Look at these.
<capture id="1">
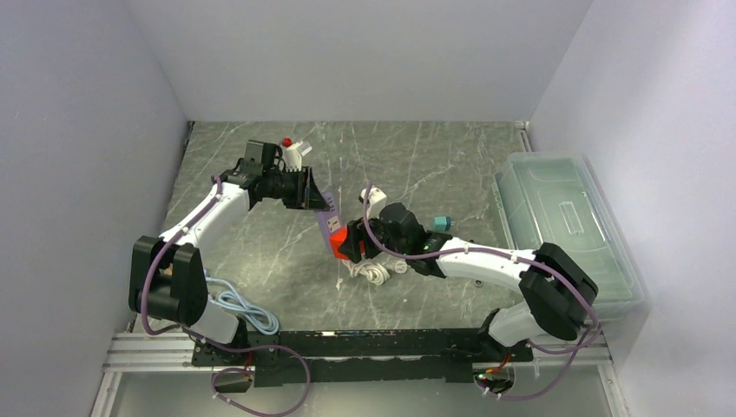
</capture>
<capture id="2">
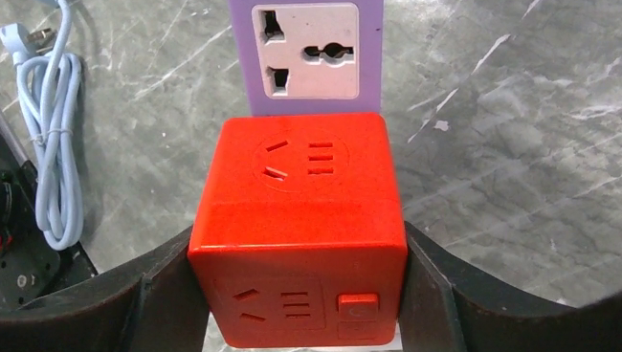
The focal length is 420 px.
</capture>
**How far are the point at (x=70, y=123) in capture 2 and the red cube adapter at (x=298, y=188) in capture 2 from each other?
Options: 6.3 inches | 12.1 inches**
12.1 inches

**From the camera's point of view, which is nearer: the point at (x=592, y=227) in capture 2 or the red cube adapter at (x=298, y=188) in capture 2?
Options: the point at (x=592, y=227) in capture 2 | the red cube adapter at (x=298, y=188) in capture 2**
the red cube adapter at (x=298, y=188) in capture 2

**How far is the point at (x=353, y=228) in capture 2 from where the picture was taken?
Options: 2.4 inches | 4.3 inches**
4.3 inches

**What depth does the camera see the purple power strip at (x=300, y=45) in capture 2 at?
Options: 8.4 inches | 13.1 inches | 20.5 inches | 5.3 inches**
5.3 inches

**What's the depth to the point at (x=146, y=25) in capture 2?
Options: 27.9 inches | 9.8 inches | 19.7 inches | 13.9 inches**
13.9 inches

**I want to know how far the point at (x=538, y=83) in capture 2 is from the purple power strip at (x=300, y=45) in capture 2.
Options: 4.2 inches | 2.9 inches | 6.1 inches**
6.1 inches

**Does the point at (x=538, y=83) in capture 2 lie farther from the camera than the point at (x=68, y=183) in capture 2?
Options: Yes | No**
No

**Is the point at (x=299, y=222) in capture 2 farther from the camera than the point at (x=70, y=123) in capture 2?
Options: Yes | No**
No

